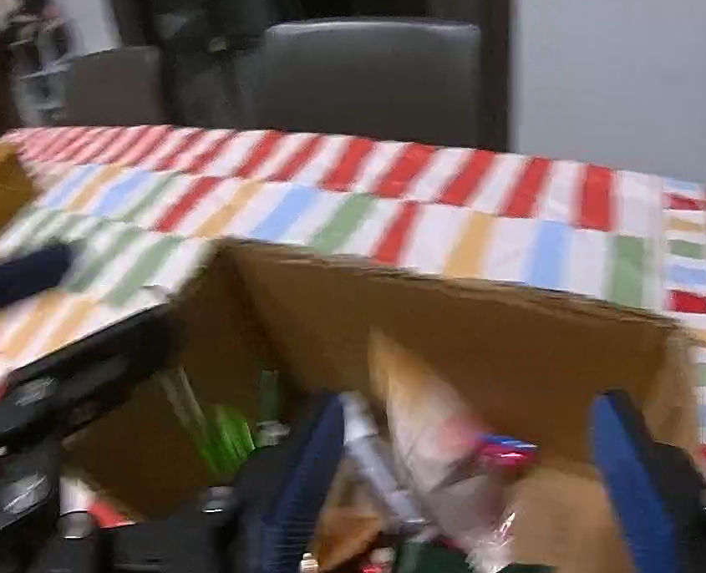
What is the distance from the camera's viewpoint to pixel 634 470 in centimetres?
8.3

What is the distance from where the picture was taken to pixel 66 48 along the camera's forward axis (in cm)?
183.0

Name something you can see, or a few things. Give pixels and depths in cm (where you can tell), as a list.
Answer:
- box [462, 311]: 22.6 cm
- white snack bag [437, 437]

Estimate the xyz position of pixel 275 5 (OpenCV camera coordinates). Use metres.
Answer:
(-0.288, -0.877, 1.461)

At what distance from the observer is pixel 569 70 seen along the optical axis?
3.719 ft

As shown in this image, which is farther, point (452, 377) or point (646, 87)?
point (646, 87)

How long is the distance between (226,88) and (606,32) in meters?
1.412

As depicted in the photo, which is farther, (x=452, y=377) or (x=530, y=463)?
(x=530, y=463)

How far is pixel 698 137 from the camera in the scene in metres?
1.075

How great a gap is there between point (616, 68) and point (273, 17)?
1065mm

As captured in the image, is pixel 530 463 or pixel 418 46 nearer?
pixel 530 463

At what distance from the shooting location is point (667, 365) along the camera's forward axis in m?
0.184

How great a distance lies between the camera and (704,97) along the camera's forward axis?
994 millimetres

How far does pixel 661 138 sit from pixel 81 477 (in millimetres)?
1395

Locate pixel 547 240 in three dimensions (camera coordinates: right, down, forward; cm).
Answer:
(17.6, -4.2, 44.4)

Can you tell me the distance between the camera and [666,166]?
3.867 feet

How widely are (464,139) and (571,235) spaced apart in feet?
0.879

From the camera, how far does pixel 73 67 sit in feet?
3.021
